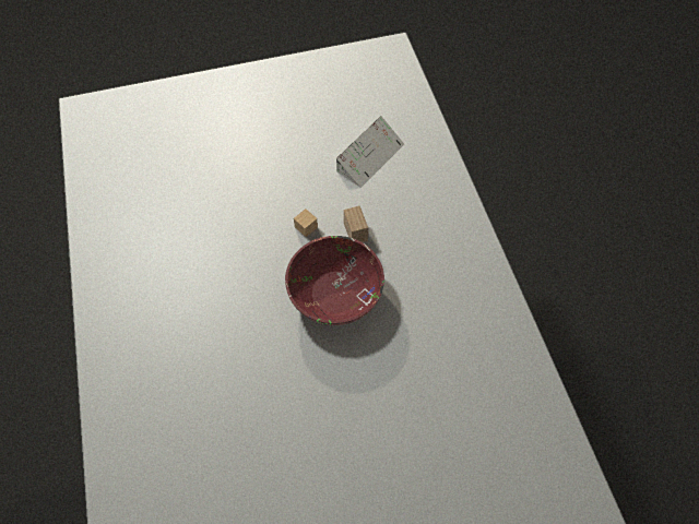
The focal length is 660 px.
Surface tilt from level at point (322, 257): 47 deg
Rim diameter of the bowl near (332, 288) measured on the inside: 132 mm
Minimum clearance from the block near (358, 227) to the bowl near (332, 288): 16 mm
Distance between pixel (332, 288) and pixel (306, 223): 110 mm
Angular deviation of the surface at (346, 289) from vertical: 90 deg
